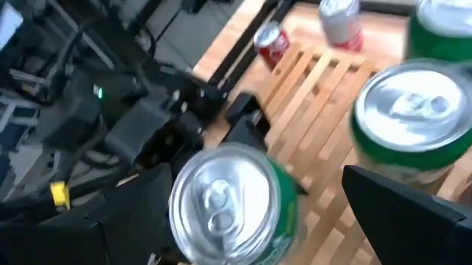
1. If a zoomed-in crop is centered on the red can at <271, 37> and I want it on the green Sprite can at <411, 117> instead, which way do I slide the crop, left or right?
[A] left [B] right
[B]
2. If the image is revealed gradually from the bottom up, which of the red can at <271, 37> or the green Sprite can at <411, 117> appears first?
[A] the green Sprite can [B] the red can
[A]
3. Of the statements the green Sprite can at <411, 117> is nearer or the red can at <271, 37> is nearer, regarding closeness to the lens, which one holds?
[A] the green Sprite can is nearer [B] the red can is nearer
[A]
